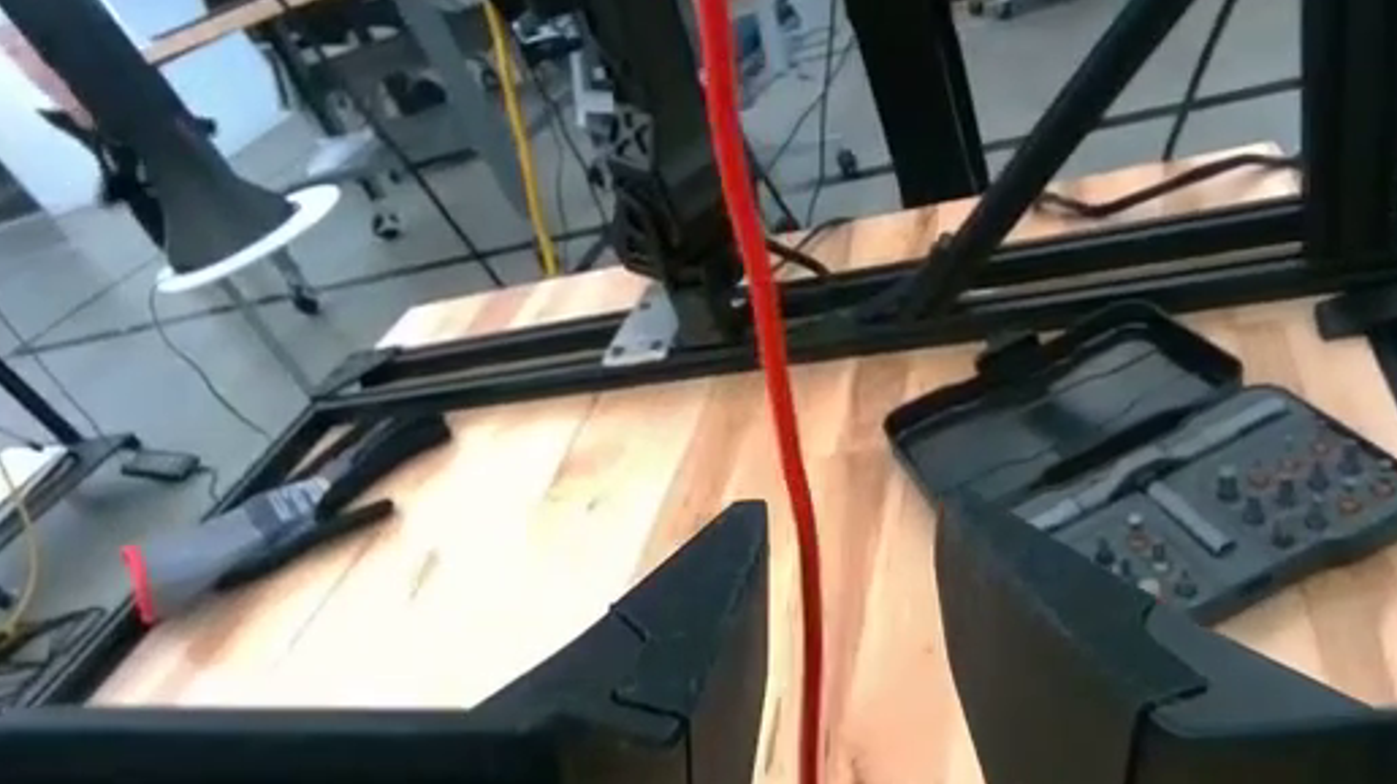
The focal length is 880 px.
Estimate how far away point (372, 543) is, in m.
0.57
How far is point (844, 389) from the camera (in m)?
0.53
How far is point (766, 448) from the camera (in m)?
0.51
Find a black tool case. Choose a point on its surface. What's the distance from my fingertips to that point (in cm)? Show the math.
Where the fingertips would meet: pixel (853, 544), depth ≈ 11.0 cm
Black tool case: pixel (1178, 473), depth ≈ 37.3 cm
Forward = object depth - fingertip depth = 37.3 - 11.0 = 26.3 cm
Right of the fingertips ≈ 16.3 cm
Down from the fingertips ≈ 1.6 cm
Straight-line distance = √(forward² + right² + down²) = √(26.3² + 16.3² + 1.6²) = 31.0 cm
